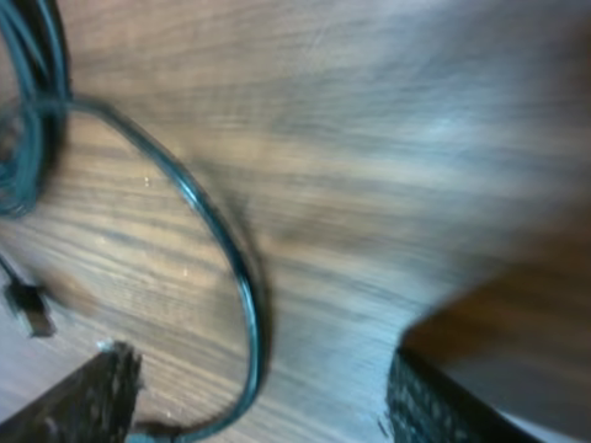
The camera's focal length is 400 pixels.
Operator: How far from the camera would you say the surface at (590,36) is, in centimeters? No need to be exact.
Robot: Somewhere near 6 cm.
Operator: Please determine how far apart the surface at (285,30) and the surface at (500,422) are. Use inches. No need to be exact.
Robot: Roughly 3 in in a straight line.
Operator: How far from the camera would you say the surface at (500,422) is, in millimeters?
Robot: 63 mm.
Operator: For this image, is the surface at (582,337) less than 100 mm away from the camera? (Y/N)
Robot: Y
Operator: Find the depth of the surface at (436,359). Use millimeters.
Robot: It's 94 mm away.
